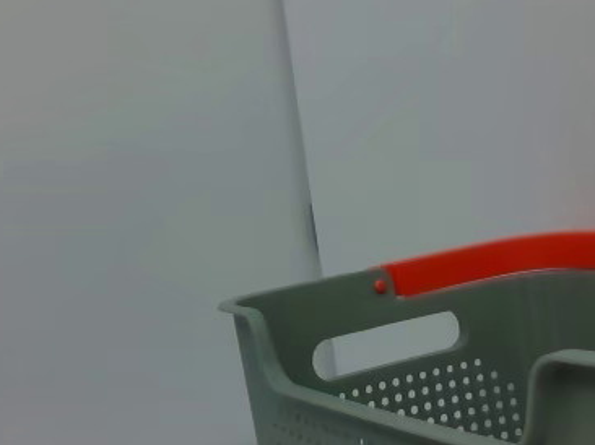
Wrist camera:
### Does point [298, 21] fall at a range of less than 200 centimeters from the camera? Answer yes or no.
yes

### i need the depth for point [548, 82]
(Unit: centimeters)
Approximately 68.0 centimeters.

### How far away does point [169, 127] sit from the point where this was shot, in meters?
I'd say 0.894 meters.

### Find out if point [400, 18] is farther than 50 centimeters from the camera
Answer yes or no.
yes

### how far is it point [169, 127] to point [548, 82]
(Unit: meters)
About 0.355 meters, straight-line.

